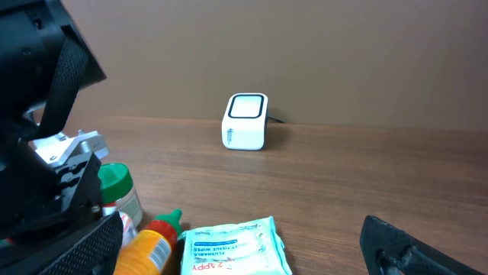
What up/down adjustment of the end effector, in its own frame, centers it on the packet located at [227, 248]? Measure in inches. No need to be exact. It's 6 inches down.
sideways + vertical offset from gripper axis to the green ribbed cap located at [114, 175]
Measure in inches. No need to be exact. Shift 7 inches left and 4 inches down.
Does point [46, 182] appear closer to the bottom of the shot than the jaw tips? No.
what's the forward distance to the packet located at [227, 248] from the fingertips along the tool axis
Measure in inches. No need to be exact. 5 inches along the approach axis.
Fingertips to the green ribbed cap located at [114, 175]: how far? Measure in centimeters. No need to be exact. About 28 centimeters.
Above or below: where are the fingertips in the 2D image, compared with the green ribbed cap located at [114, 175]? In the 2D image, the fingertips are below the green ribbed cap located at [114, 175].
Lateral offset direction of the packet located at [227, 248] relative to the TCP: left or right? I'd say left.
